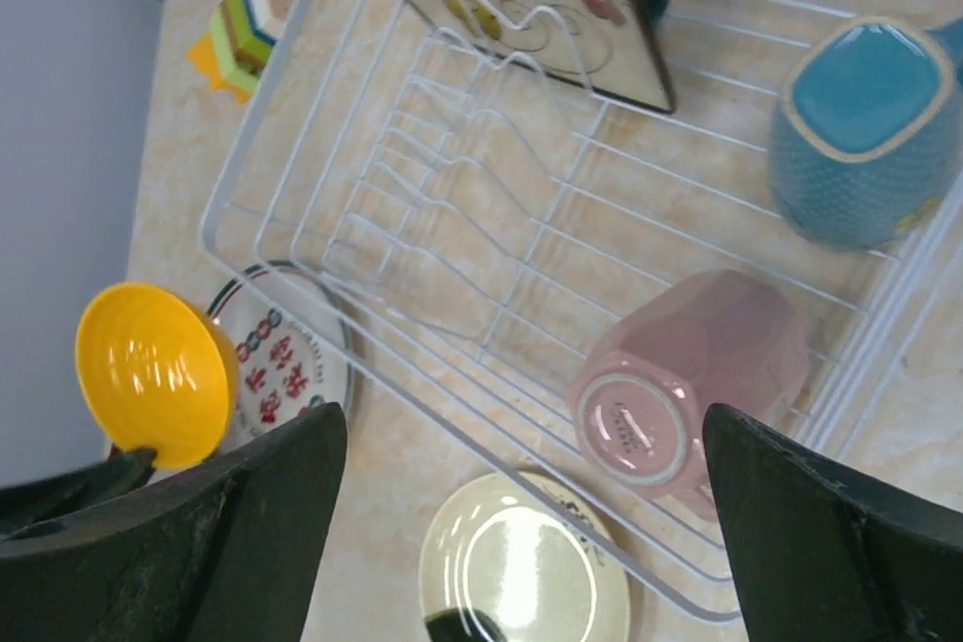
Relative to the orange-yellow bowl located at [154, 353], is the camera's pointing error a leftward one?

no

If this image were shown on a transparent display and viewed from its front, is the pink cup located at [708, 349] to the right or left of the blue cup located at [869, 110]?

left

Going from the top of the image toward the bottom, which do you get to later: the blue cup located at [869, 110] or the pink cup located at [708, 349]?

the pink cup

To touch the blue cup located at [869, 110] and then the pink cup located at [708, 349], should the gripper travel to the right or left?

left

